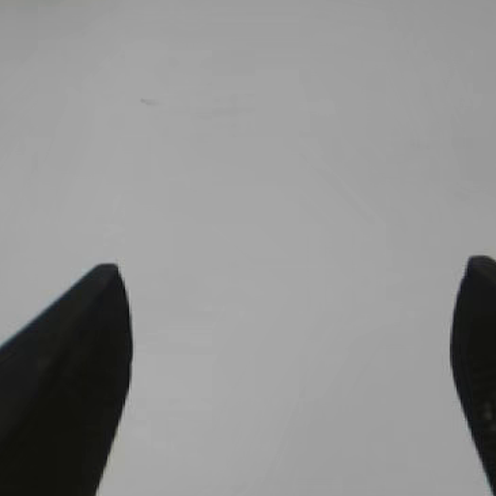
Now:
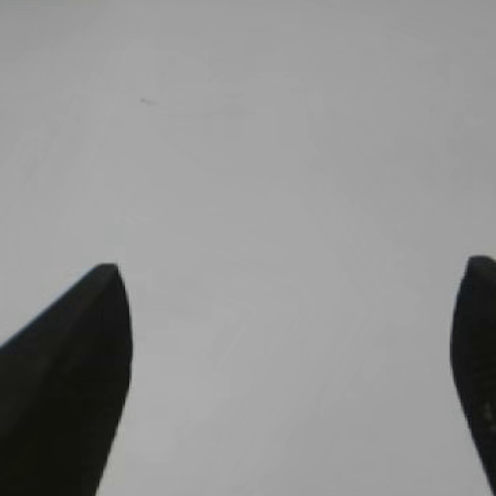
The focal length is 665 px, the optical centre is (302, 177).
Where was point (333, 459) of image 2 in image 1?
[332, 459]
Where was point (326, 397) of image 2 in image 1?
[325, 397]
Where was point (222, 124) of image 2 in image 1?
[221, 124]
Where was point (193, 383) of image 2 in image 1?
[192, 383]
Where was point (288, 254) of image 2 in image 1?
[287, 254]
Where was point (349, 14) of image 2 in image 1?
[349, 14]
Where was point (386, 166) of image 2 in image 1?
[385, 166]
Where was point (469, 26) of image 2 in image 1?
[468, 26]
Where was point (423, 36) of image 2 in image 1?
[422, 35]
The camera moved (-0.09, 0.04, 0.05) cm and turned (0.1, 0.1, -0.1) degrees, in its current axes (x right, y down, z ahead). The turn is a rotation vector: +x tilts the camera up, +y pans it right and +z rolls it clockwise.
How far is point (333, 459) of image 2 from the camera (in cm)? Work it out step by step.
Same point in image 1: (332, 459)
Lens distortion: small
Corrected for the turn = (332, 459) rotated by (-0.1, -0.1, 0.1) degrees = (330, 460)
Parallax in x = 330 - 333 = -3 px, too small to triangulate
Depth ~ 32.3 cm
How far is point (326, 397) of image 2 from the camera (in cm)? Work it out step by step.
Same point in image 1: (325, 397)
Lens distortion: small
Corrected for the turn = (325, 397) rotated by (-0.1, -0.1, 0.1) degrees = (323, 398)
Parallax in x = 323 - 326 = -3 px, too small to triangulate
Depth ~ 34.1 cm
